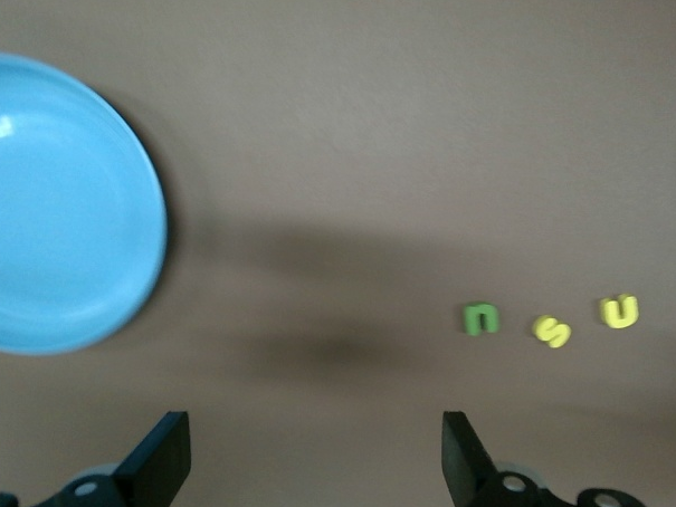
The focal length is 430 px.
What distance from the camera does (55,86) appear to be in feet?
0.936

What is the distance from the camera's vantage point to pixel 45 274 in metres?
0.316

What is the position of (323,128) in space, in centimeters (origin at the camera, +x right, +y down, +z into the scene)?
(-1.0, -8.8, 30.9)

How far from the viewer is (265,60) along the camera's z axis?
30.0cm

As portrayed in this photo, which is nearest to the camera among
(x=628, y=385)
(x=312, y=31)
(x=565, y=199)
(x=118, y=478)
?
(x=118, y=478)

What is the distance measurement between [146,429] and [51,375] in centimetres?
8.5

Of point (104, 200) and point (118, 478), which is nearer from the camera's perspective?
point (118, 478)

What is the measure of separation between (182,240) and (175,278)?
3.0 cm

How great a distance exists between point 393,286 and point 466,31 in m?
0.187

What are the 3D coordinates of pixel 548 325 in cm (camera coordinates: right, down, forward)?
(16.3, 5.6, 33.2)

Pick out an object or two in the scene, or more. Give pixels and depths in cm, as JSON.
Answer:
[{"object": "blue plate", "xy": [62, 208], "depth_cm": 30.8}]

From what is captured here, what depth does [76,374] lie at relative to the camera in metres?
0.340

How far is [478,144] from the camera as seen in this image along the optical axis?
0.311 metres

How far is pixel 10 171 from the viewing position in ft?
0.996

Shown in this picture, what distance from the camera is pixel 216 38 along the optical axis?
0.297 m

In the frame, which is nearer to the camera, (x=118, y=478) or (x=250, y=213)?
(x=118, y=478)

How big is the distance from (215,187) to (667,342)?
375 millimetres

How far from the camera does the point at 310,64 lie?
0.300 meters
